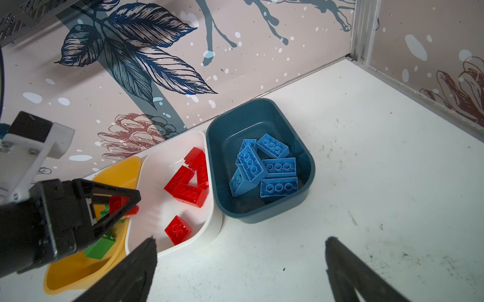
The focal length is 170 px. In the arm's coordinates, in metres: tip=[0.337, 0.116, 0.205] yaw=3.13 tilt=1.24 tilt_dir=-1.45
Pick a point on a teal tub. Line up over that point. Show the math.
Teal tub: pixel (303, 157)
Where the gripper would land: (292, 285)
Error right in the picture ≈ 0.059 m
Error up in the picture ≈ 0.150 m
Picture right, in the arm's axes = (cos(yaw), sin(yaw)) = (cos(3.13), sin(3.13)) = (-1.000, 0.012)
Picture up, in the arm's axes = (-sin(yaw), cos(yaw)) = (-0.012, -1.000)
Move = error right × picture right + error up × picture up = 0.059 × (-1.000, 0.012) + 0.150 × (-0.012, -1.000) = (-0.061, -0.149) m
Target = tip + move = (0.337, 0.116) + (-0.061, -0.149) = (0.276, -0.033) m
Length of the move = √((-0.061)² + (-0.149)²) = 0.161 m
Lined up to begin with (within 0.02 m)? 0.161 ≥ 0.02, so no
